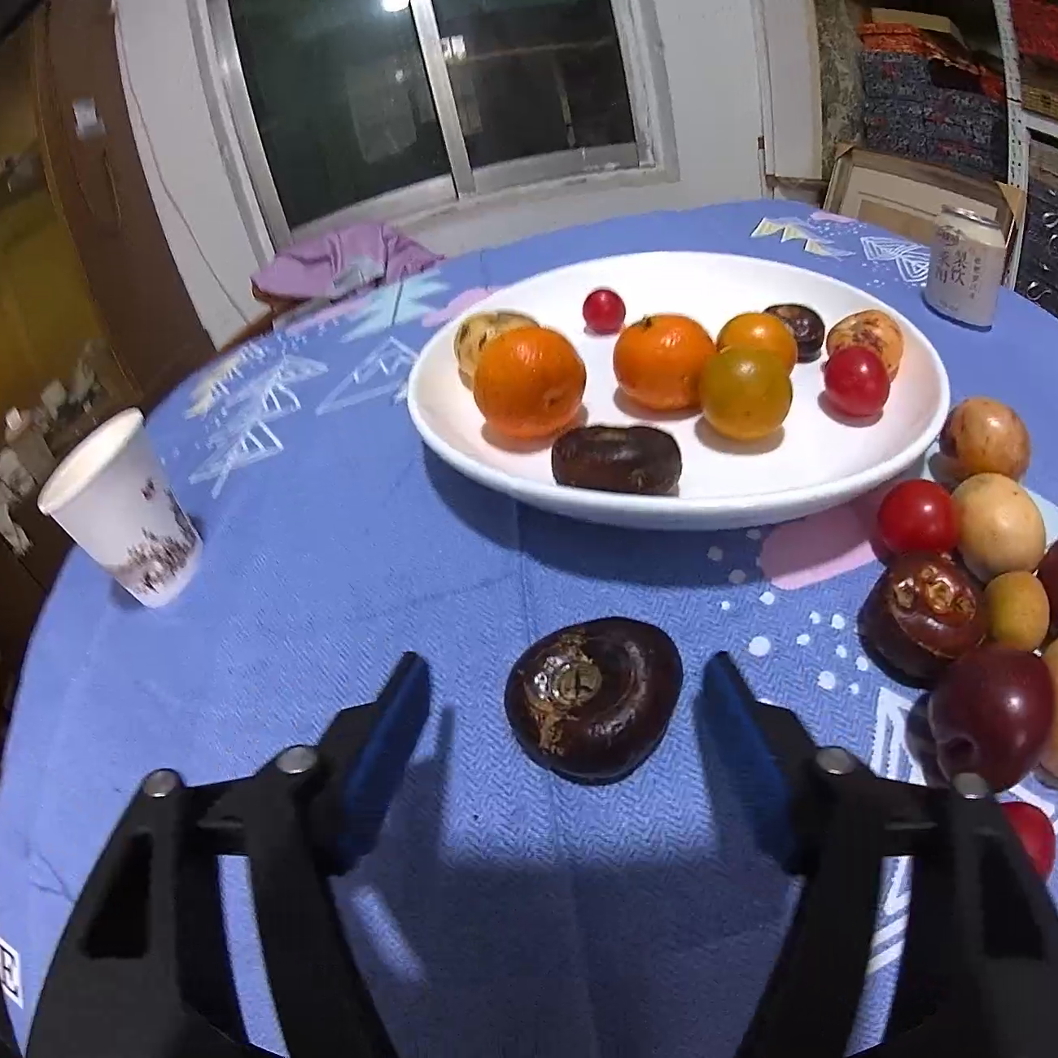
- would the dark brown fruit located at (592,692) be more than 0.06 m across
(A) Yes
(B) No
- (B) No
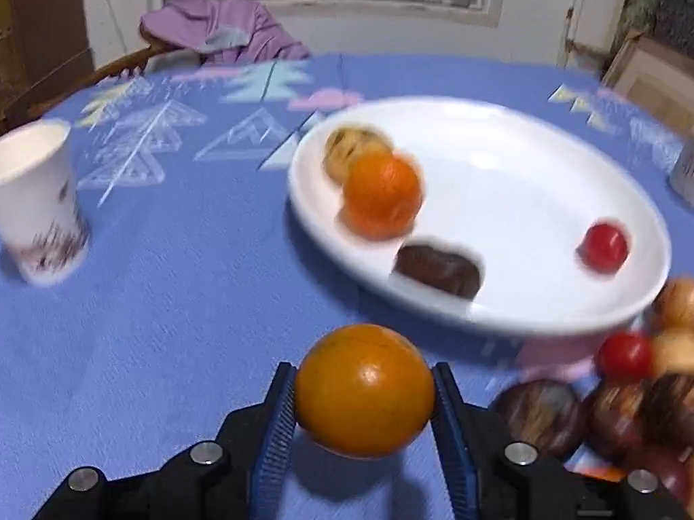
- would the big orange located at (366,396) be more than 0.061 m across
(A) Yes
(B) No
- (B) No
